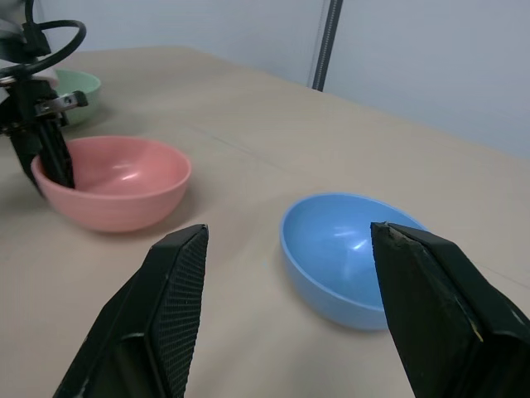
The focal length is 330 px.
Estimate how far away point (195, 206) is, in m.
0.341
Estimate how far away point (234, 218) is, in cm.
33.8
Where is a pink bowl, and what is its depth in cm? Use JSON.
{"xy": [131, 180], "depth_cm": 34.6}
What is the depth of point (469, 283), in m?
0.062
